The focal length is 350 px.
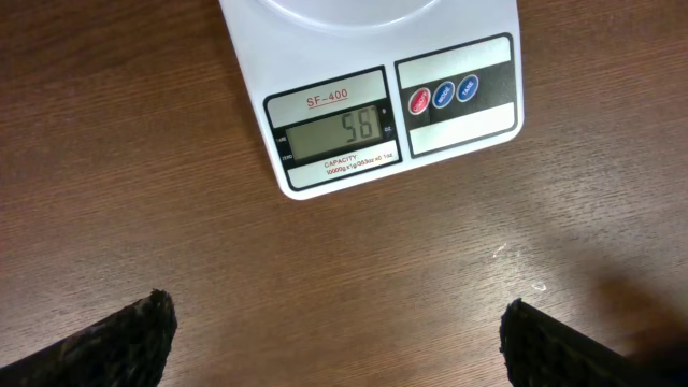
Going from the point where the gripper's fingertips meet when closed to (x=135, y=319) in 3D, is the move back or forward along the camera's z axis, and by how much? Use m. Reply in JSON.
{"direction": "back", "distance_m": 0.018}

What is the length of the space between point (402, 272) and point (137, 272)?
173 millimetres

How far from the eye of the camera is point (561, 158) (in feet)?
0.766

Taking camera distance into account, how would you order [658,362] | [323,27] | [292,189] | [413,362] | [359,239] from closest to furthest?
1. [323,27]
2. [292,189]
3. [359,239]
4. [413,362]
5. [658,362]

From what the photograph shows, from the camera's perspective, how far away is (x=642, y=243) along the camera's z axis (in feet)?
0.837

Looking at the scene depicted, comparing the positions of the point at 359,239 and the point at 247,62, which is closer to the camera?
the point at 247,62

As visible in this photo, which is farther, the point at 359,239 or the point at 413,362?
the point at 413,362

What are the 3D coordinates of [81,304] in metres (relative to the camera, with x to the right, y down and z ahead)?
(-0.169, 0.071, 0.221)

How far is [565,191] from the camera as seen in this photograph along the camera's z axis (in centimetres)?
23.9

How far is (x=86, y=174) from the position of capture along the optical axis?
20.4 cm

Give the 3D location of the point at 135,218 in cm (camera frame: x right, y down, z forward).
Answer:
(-12.8, 1.5, 21.3)

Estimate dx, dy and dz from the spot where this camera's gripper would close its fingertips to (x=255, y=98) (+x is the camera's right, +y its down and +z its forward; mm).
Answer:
(-46, -85, 89)

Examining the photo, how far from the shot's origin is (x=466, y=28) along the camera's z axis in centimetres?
18.7

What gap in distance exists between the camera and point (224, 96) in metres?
0.203

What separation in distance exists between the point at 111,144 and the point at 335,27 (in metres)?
0.145

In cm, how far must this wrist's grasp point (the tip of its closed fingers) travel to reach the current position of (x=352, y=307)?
15.3

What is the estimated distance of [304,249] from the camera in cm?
22.9

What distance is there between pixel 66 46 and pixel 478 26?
225 mm

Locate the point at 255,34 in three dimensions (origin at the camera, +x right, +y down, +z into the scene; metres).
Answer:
(-0.045, -0.080, 0.174)

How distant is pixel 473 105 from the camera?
7.94 inches

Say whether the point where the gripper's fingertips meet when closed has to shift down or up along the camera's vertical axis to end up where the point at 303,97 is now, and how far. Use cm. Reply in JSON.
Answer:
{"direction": "up", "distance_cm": 8.6}

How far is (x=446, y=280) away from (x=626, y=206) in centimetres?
14.0

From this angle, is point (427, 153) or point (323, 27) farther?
point (427, 153)

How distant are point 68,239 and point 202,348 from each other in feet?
0.359

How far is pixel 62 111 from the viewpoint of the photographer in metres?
0.196

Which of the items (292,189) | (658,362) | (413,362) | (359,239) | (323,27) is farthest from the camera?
(658,362)

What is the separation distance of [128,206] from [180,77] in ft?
0.276
